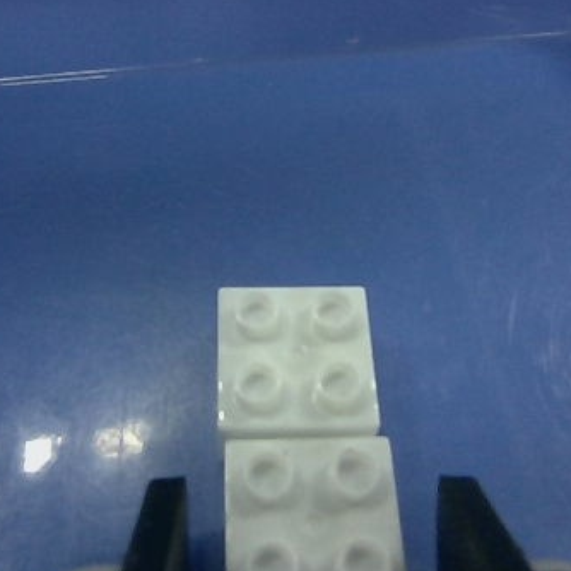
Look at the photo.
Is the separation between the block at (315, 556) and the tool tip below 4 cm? Yes
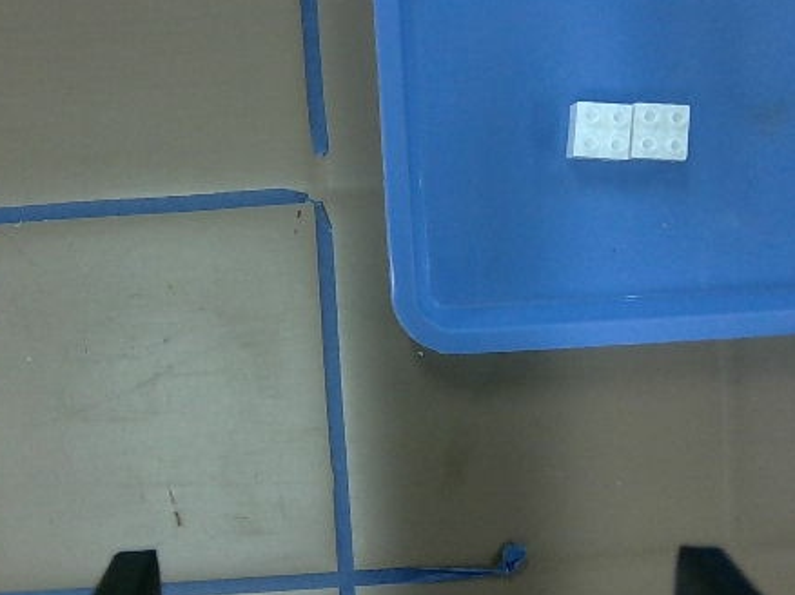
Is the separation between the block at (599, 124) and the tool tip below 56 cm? Yes
